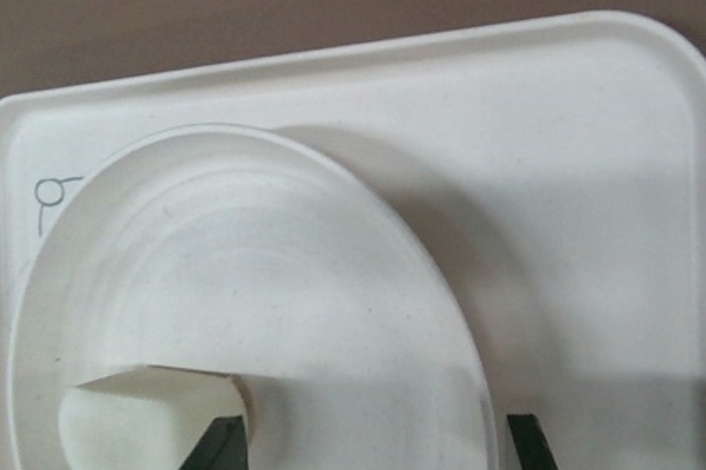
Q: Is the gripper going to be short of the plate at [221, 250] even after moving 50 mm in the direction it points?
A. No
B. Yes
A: B
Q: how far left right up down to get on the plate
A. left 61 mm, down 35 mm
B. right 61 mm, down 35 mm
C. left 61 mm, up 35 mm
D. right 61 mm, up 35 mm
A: C
